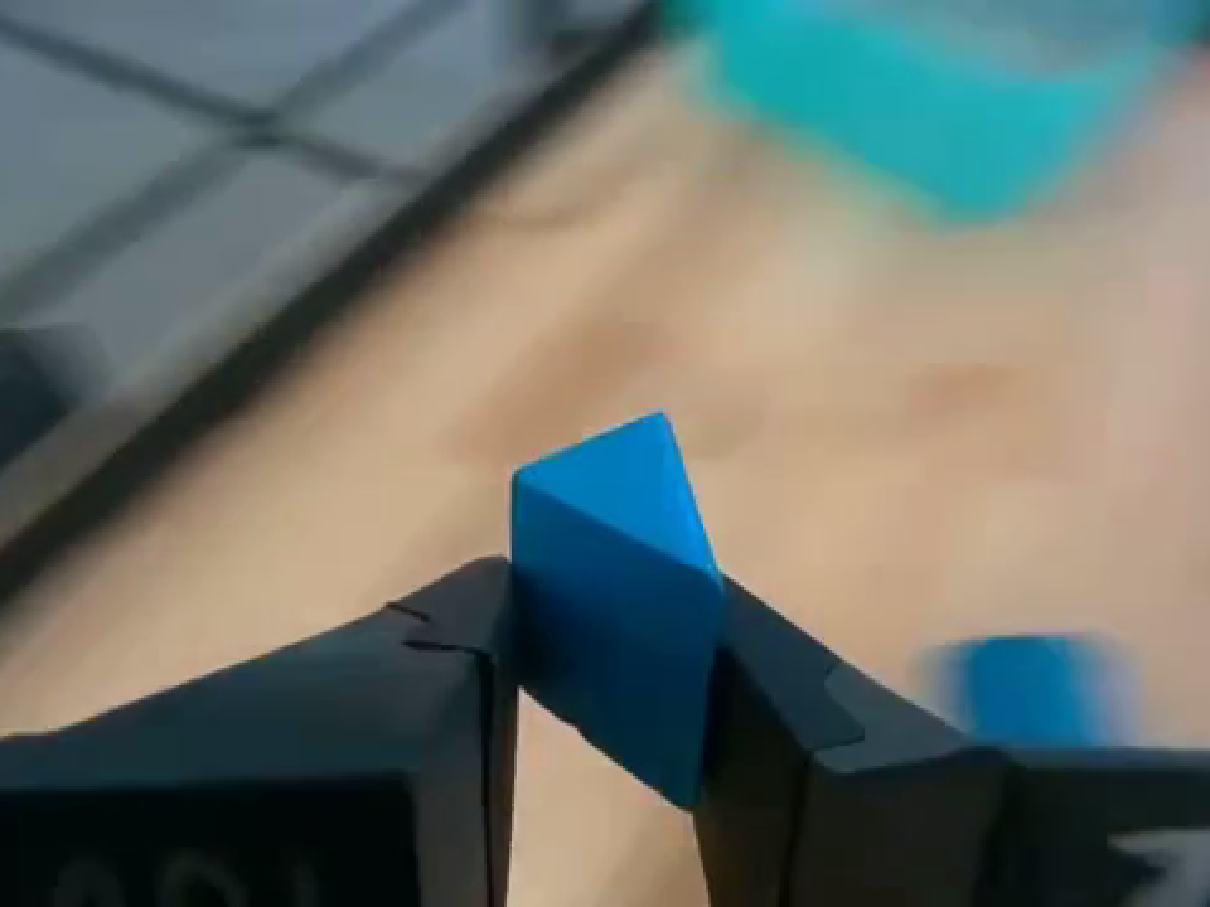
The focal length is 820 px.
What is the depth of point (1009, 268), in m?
0.318
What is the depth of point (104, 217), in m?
1.823
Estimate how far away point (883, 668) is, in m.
0.229
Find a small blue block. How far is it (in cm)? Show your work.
Location: (616, 570)
Edge pixels: (605, 433), (635, 775)
Size in the image = √((635 − 605)² + (775 − 433)²) = 343 px
Physical size ≈ 4.0 cm
Distance = focal length × physical size ÷ size in the image = 820 × 4.0 ÷ 343 = 9.6 cm
